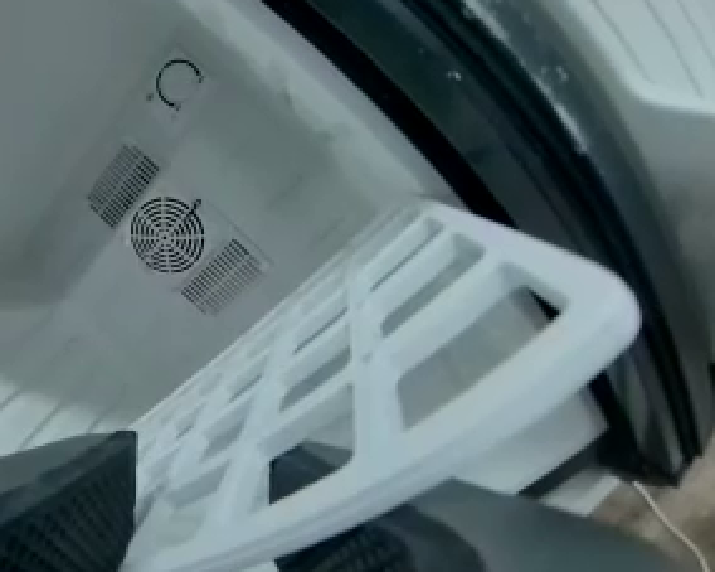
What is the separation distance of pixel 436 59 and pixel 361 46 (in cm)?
2.3

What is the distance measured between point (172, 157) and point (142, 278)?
135 millimetres

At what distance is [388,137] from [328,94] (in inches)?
1.10

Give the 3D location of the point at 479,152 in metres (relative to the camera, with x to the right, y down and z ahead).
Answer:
(0.038, -0.038, 0.116)

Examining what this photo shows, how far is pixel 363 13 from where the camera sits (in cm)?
9.5

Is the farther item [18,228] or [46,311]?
[46,311]

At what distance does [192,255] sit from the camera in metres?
0.350

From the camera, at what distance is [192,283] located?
1.188 ft

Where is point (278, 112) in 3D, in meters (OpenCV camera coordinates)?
(-0.062, -0.153, 0.314)

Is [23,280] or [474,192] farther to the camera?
[23,280]

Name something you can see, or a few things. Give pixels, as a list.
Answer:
- shelf (399, 348)

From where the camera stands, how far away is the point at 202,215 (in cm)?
33.7

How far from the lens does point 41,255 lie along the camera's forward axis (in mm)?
324

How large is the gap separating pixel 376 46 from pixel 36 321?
1.361 feet

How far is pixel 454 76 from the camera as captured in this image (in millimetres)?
100

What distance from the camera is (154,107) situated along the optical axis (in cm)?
29.1

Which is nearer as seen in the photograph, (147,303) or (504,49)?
(504,49)

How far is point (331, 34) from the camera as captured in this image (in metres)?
0.123
